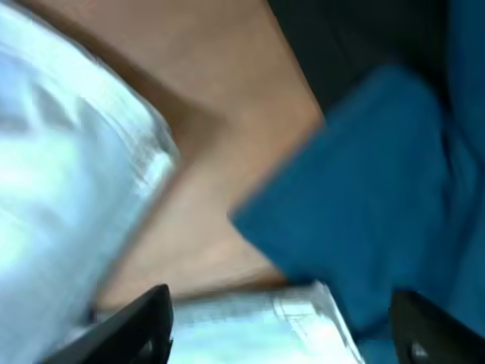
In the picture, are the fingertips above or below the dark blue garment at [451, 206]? below
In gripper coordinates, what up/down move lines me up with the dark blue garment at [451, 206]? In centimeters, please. 4.1 centimeters down
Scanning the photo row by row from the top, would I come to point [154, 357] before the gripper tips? no
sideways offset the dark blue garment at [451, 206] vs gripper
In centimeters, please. 11.4 centimeters to the right
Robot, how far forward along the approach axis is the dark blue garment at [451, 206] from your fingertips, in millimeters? 130 millimeters
